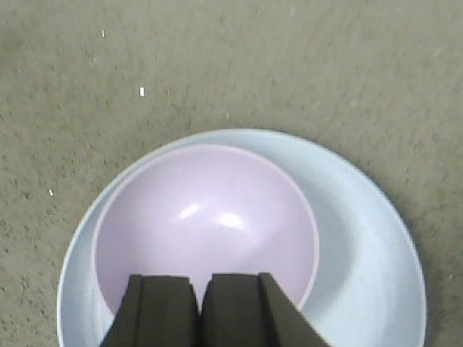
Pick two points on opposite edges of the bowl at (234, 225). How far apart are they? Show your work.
True span ≈ 13.1 cm
Edges: (96, 229), (316, 224)
Span in pixels = √((316 − 96)² + (229 − 224)²) = 220 px
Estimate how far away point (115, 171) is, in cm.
43.6
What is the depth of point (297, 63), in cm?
47.2
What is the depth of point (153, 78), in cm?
48.2
